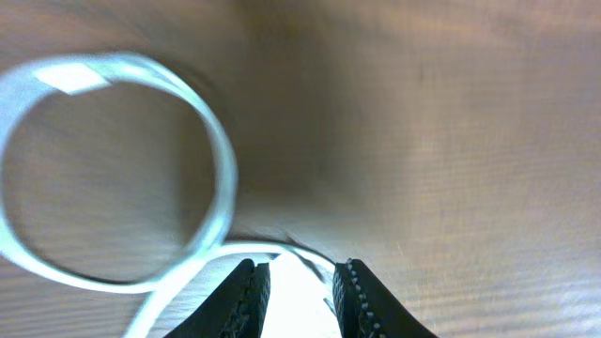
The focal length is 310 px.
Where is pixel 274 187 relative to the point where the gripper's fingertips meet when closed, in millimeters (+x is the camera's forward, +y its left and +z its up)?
(46, 12, 25)

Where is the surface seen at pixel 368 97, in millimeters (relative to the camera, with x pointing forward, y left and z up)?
(148, -32, 35)

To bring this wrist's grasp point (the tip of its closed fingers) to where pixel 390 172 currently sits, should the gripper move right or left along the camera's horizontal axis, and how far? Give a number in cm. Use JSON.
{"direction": "right", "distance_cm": 4.4}

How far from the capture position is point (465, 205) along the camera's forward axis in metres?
0.159

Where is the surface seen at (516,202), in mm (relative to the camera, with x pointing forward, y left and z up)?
(165, -117, -18)

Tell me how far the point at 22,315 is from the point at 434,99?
0.207 m

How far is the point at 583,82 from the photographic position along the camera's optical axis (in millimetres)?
172

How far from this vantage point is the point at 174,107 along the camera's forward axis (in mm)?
132

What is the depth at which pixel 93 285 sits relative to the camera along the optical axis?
12.8cm

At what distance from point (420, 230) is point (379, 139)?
2.01 inches

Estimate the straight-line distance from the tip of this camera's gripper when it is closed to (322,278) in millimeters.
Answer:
55

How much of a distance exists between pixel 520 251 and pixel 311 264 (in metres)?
0.118

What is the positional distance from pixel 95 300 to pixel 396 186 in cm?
14.5

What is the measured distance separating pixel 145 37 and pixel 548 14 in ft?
0.684

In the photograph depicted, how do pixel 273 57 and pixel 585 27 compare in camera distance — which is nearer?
pixel 273 57

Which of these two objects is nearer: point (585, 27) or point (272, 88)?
point (272, 88)

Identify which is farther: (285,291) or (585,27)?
(585,27)

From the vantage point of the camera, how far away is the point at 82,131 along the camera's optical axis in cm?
12.6

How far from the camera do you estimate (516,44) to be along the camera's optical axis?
16.3 cm

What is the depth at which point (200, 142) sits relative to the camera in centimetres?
13.4

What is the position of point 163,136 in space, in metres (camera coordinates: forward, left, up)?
(0.132, 0.060, 0.014)

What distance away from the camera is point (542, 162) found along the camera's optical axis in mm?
168

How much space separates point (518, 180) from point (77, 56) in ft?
0.726

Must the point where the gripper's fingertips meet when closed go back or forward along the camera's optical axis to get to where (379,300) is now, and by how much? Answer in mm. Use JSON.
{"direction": "back", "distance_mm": 27}

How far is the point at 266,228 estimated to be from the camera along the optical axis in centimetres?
14.1
